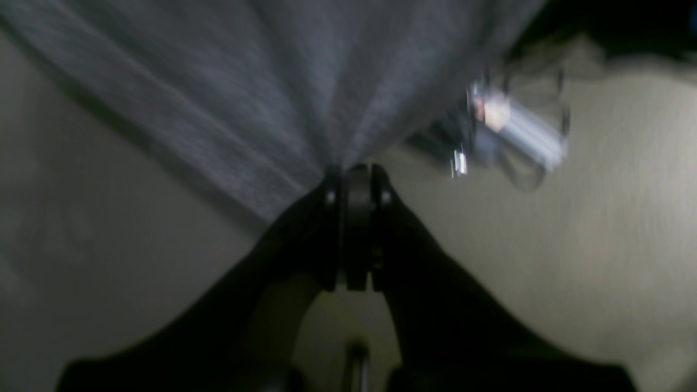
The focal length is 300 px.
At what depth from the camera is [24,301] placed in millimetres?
143

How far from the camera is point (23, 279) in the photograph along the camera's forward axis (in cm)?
13.9

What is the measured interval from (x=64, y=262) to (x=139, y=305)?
0.039 metres

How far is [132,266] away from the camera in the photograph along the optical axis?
13.3 centimetres

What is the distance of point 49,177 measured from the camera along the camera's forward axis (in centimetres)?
12.6

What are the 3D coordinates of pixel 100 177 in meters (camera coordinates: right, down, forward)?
(-0.109, -0.009, 0.126)

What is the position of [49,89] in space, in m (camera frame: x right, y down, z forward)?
(-0.127, -0.046, 0.121)

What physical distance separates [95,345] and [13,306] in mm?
45

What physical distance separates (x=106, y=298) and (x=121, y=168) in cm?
6.4

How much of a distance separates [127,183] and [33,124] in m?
0.046

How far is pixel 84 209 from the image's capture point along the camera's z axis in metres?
0.128

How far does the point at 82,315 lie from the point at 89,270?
27 mm

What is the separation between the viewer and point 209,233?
0.426ft

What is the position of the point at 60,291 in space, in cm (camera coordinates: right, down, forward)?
(-14.1, 4.4, 14.0)

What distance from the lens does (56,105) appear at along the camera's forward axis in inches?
4.79

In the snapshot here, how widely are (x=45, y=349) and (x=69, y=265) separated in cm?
5.9

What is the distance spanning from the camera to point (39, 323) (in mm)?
146

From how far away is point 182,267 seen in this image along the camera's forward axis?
13.3 centimetres
